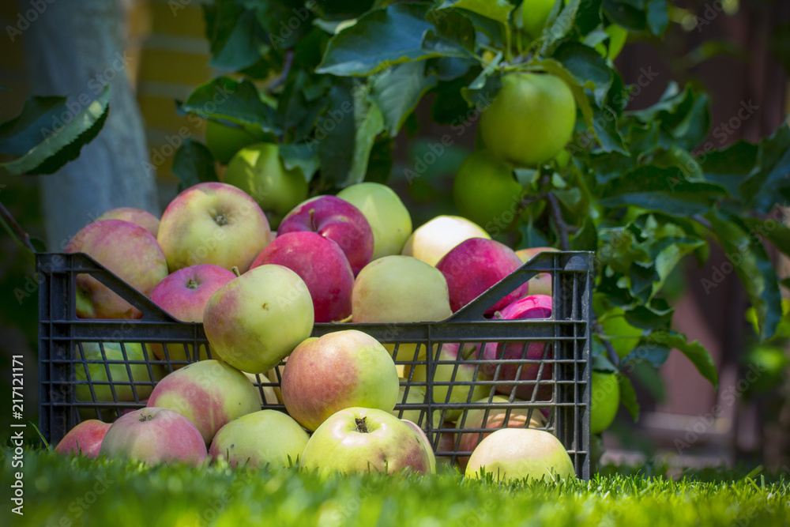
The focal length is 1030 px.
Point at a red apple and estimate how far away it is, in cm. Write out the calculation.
Pixel: (154, 438)
Edges: (105, 435), (205, 442)
Apparent span = sqrt((205 - 105)^2 + (442 - 435)^2) = 100 px
True span: about 6.6 cm
Depth = focal length * true span / apparent span = 1030 * 6.6 / 100 = 68.0 cm
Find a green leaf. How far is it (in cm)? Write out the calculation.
Pixel: (400, 92)
Edges: (384, 122), (420, 61)
Apparent span = sqrt((420 - 384)^2 + (122 - 61)^2) = 71 px
True span: about 6.5 cm
Depth = focal length * true span / apparent span = 1030 * 6.5 / 71 = 94.3 cm
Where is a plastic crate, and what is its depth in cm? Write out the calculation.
Pixel: (435, 410)
Edges: (40, 351), (589, 363)
Apparent span = sqrt((589 - 40)^2 + (363 - 351)^2) = 549 px
True span: about 40.9 cm
Depth = focal length * true span / apparent span = 1030 * 40.9 / 549 = 76.7 cm
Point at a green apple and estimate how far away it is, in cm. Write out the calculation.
Pixel: (252, 444)
Edges: (211, 444), (308, 438)
Apparent span = sqrt((308 - 211)^2 + (444 - 438)^2) = 97 px
True span: about 6.7 cm
Depth = focal length * true span / apparent span = 1030 * 6.7 / 97 = 71.1 cm
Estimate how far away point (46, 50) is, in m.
1.21
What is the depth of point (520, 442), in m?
0.72
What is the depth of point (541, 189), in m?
1.00
